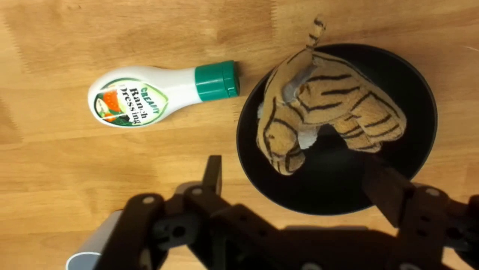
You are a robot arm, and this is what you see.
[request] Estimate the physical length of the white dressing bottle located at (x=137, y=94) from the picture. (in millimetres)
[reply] Roughly 146 millimetres at its longest.
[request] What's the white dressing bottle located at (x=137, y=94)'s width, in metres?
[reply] 0.047 metres, roughly.
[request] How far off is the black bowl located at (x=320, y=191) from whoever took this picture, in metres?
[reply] That's 0.286 metres.
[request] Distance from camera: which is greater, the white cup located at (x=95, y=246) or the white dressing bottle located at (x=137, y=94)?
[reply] The white cup is further.
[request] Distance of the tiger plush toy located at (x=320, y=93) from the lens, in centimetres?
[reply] About 17.6 centimetres.
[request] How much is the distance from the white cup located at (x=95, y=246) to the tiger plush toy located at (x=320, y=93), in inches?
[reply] Close to 12.0 inches.
